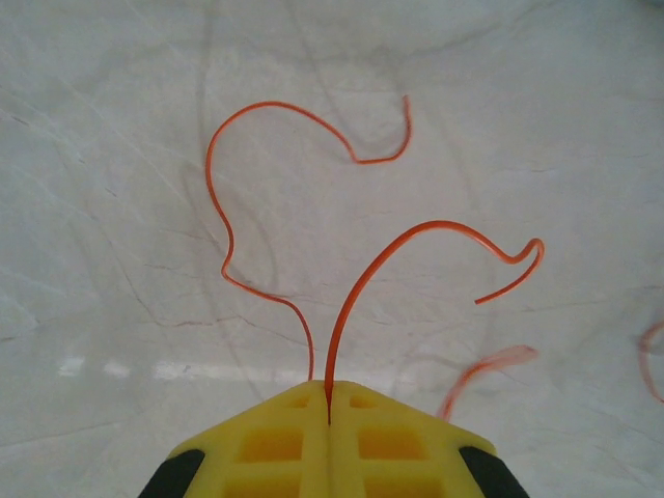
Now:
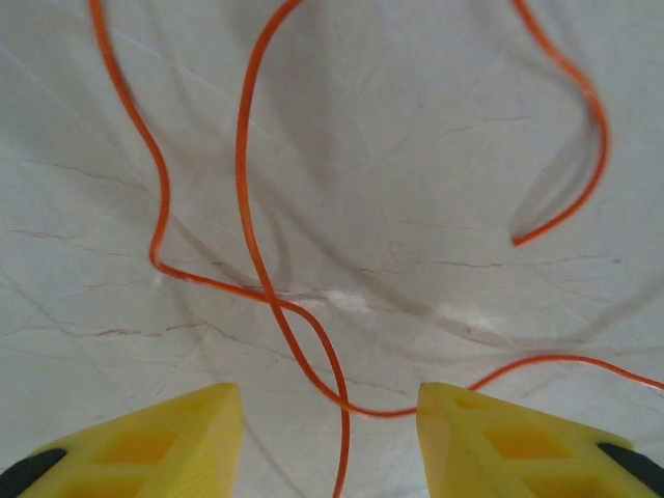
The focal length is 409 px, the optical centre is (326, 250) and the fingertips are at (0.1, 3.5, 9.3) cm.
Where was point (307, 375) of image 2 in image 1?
[292, 347]
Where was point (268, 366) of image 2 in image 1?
[269, 341]
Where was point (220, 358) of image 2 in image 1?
[244, 337]
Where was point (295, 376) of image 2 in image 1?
[284, 346]
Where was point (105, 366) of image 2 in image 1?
[176, 345]
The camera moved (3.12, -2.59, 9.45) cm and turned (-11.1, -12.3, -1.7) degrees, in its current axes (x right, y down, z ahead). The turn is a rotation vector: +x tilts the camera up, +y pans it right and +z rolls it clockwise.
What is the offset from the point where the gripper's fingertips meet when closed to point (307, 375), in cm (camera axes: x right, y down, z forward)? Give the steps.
Match in image 1: (292, 347)
Lens distortion: small
With the camera's turn undone = (292, 347) rotated by (11.1, 12.3, 1.7) degrees = (379, 266)
Parallax in y = 266 - 375 = -109 px
Pixels from centre = 266 - 250 = 16 px
Depth = (focal length * move down - pixels from centre * move ahead) / parallax = (409 * (-2.59) - 16 * 9.45) / (-109) = (-1059.31 - 151.2) / (-109) = -1210.51 / (-109) = 11.1 cm
Right of the camera = (x - centre x) * depth / focal length = (307 - 326) * 11.1 / 409 = -0.5 cm
Down from the camera = (y - centre y) * depth / focal length = (375 - 250) * 11.1 / 409 = 3.4 cm
From the fingertips = (right, down, depth) - fingertips = (-0.5, 3.4, 11.1) - (0.1, 3.5, 9.3) = (-0.6, -0.1, 1.8) cm
Between the fingers? no
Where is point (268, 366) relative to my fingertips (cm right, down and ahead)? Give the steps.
Match in image 1: (269, 341)
Lens distortion: small
With the camera's turn undone = (269, 341) rotated by (11.1, 12.3, 1.7) degrees = (356, 259)
Parallax in y = 259 - 366 = -107 px
Pixels from centre = 259 - 250 = 9 px
Depth = (focal length * move down - pixels from centre * move ahead) / parallax = (409 * (-2.59) - 9 * 9.45) / (-107) = (-1059.31 - 85.05) / (-107) = -1144.36 / (-107) = 10.7 cm
Right of the camera = (x - centre x) * depth / focal length = (268 - 326) * 10.7 / 409 = -1.5 cm
Down from the camera = (y - centre y) * depth / focal length = (366 - 250) * 10.7 / 409 = 3.0 cm
From the fingertips = (right, down, depth) - fingertips = (-1.5, 3.0, 10.7) - (0.1, 3.5, 9.3) = (-1.6, -0.5, 1.4) cm
Between the fingers? maybe
